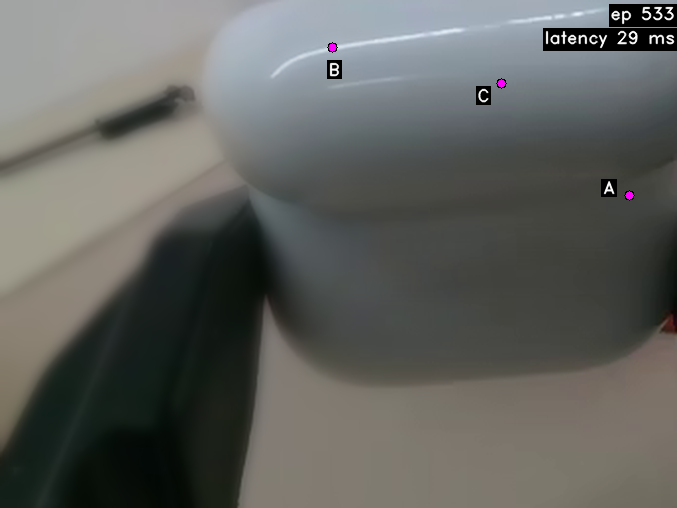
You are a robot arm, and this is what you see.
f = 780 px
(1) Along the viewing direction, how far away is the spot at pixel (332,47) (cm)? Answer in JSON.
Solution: {"estimate_cm": 7.4}
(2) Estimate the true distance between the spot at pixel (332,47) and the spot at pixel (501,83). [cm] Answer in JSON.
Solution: {"estimate_cm": 1.7}
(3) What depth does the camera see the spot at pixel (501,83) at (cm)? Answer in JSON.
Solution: {"estimate_cm": 7.1}
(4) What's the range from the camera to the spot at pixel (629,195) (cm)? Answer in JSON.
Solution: {"estimate_cm": 8.1}
